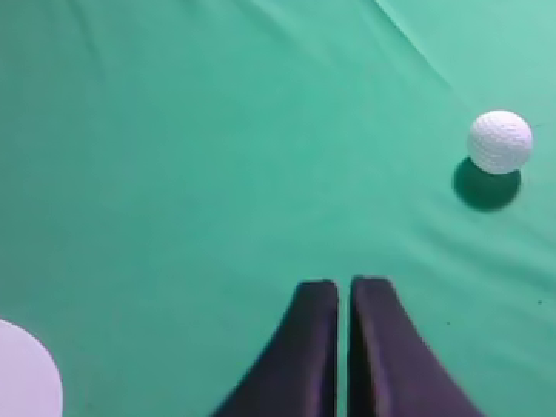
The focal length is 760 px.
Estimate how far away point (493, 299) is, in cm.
41.6
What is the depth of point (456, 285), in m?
0.422
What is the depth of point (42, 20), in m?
0.598
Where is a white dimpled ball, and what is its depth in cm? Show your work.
Position in the image: (499, 140)
Edge pixels: (468, 143), (532, 143)
Size in pixels = 532 − 468 = 64 px
Actual size ≈ 3.7 cm
Depth = focal length × actual size / size in pixels = 760 × 3.7 / 64 = 43.9 cm
